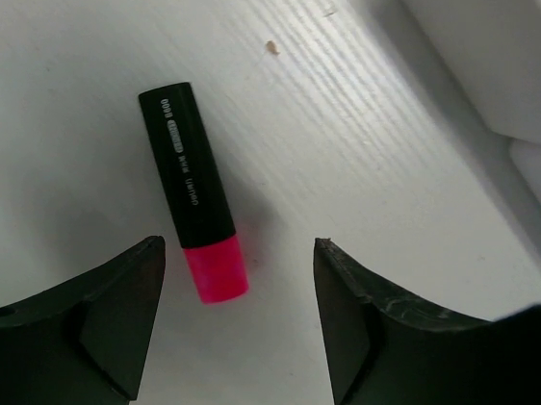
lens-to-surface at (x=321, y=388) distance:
9.1 inches
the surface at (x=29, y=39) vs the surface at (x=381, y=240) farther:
the surface at (x=381, y=240)
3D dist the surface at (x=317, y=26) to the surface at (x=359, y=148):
2.3 inches
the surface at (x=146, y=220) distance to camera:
7.3 inches
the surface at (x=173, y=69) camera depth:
6.5 inches
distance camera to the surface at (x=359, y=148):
7.3 inches
